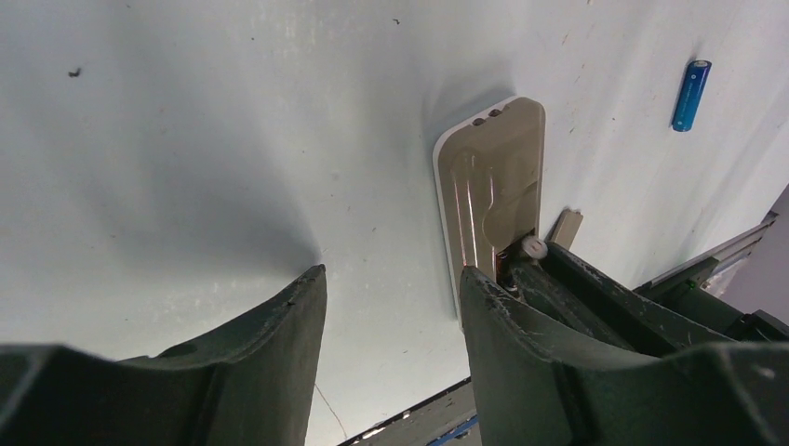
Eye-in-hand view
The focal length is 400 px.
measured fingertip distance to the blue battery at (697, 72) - 22 centimetres
